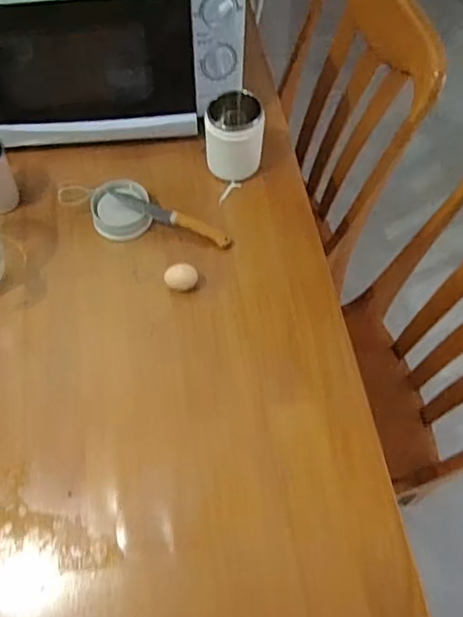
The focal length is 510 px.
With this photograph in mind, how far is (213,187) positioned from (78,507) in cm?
56.8

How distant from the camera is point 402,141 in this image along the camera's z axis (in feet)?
3.530

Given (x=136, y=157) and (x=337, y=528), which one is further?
(x=136, y=157)

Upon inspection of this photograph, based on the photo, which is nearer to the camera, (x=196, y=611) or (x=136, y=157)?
(x=196, y=611)

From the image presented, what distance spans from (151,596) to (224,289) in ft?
1.492

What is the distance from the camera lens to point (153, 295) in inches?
31.86

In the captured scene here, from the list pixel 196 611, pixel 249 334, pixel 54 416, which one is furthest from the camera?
pixel 249 334

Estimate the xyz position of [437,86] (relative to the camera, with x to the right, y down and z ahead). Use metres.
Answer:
(0.345, -0.364, 0.994)

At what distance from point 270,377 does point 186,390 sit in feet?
0.404

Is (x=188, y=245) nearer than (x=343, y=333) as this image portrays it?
No

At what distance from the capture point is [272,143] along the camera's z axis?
0.949 metres

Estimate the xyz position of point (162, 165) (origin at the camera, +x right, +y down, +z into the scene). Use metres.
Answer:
(-0.127, -0.241, 0.953)

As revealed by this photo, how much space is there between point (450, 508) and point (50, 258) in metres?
1.226

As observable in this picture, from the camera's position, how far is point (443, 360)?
103.9 cm

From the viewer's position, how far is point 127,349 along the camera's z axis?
76.3 centimetres

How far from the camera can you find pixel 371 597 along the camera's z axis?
0.581 metres

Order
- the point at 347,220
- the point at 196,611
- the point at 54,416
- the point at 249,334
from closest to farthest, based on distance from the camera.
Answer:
the point at 196,611 → the point at 54,416 → the point at 249,334 → the point at 347,220

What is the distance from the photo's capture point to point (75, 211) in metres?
0.868

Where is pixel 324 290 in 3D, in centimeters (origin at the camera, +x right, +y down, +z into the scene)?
(13.6, -1.8, 80.0)

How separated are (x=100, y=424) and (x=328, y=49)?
3.107ft

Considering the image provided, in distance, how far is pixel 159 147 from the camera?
984 mm

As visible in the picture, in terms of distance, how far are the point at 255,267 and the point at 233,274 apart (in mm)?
35

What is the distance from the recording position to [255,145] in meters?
0.888
